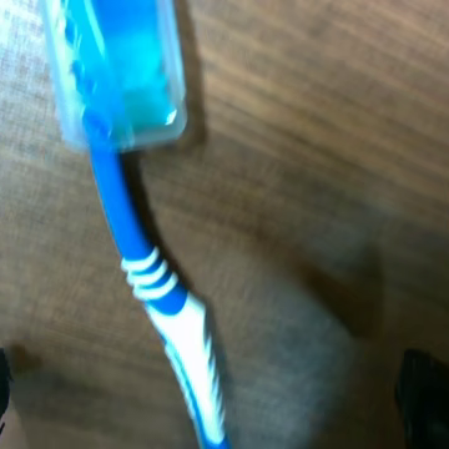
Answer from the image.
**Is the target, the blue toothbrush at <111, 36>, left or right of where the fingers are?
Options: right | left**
left

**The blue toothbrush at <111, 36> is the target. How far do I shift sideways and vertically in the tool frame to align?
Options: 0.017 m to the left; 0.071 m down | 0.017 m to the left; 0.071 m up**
0.017 m to the left; 0.071 m up

